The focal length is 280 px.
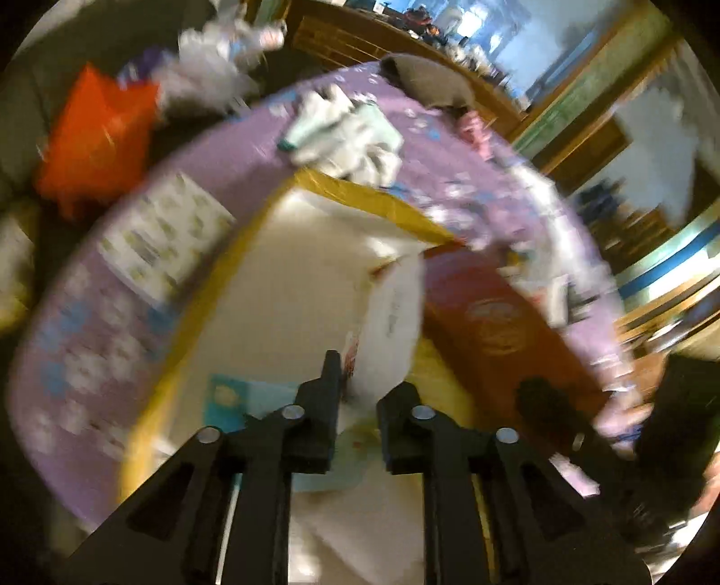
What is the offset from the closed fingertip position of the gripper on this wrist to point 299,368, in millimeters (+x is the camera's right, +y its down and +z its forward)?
(-31, 6, 16)

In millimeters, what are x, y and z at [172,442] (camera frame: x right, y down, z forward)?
(-83, 66, 91)

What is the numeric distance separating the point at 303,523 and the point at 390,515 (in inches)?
1.86

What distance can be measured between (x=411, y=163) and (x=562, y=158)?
124.1 cm

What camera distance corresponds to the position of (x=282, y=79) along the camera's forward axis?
76.6 cm

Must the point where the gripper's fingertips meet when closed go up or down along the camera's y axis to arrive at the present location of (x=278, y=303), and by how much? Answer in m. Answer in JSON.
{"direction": "up", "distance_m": 0.029}

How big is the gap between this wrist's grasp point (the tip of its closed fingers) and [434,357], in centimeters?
5.0

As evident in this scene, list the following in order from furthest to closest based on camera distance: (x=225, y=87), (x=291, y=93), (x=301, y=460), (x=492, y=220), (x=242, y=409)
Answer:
(x=225, y=87) → (x=492, y=220) → (x=291, y=93) → (x=242, y=409) → (x=301, y=460)

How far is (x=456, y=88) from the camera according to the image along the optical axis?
45.3cm

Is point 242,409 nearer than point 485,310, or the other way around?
point 242,409

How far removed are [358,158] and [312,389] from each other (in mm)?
216

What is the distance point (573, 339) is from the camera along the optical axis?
1.094 feet

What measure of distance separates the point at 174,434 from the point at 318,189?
0.587 ft

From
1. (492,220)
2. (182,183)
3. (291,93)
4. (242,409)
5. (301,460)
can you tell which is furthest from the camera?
(492,220)

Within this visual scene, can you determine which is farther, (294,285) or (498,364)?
(294,285)

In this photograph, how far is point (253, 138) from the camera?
200 mm

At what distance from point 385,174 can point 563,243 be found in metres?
0.500

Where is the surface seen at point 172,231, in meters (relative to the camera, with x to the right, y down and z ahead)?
(-0.099, -0.034, 0.124)

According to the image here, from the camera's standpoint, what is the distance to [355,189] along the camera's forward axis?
0.192 metres

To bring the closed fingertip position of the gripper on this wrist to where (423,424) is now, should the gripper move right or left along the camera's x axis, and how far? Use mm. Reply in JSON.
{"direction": "right", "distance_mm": 19}

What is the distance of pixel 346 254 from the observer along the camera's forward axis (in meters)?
0.197

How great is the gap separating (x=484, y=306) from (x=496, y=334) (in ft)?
0.061

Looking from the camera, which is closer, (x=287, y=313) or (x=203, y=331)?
(x=203, y=331)

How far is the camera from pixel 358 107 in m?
0.272

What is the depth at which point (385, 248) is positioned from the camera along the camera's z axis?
216 mm

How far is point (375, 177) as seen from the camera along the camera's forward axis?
0.239 metres

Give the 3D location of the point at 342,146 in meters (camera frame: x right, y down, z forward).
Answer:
(-0.013, -0.135, 0.230)
